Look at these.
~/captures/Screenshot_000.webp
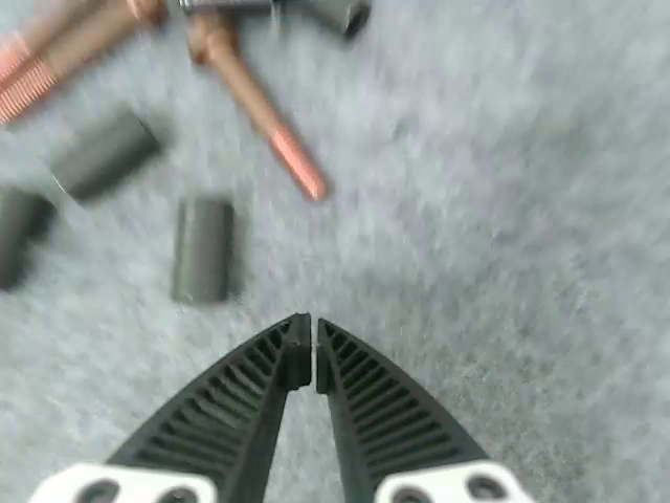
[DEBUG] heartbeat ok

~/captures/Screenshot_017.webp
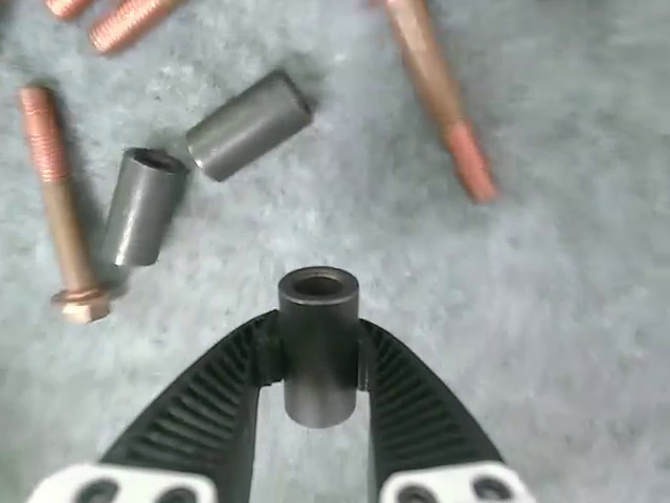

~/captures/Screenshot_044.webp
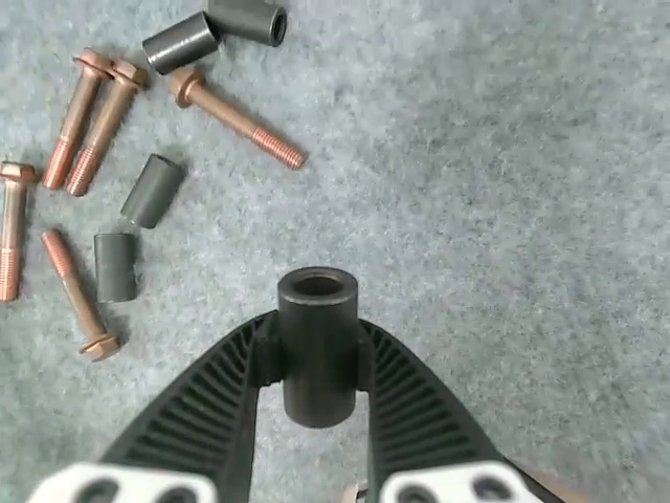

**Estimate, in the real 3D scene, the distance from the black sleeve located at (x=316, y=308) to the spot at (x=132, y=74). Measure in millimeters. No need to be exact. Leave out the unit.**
185

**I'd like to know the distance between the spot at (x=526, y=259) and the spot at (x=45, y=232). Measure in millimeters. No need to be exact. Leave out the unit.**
244

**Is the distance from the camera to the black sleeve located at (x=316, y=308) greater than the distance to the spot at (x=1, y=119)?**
No

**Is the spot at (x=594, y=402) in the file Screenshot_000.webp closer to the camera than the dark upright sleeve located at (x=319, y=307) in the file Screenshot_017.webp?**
No

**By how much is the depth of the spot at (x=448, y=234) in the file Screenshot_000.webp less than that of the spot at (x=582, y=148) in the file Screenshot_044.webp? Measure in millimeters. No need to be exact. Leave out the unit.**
47

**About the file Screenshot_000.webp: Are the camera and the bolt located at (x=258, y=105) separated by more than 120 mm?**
Yes

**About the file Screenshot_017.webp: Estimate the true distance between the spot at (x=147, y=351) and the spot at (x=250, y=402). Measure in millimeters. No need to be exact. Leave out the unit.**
99

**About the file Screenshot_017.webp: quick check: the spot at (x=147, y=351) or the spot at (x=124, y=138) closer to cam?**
spot at (x=124, y=138)

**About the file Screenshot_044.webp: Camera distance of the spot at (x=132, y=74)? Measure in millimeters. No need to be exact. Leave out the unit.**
233

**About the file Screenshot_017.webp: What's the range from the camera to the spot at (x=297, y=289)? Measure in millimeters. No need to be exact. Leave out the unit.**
124

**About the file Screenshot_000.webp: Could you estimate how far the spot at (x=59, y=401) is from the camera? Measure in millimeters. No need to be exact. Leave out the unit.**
159

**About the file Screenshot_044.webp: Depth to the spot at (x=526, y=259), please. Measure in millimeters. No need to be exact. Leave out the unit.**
219

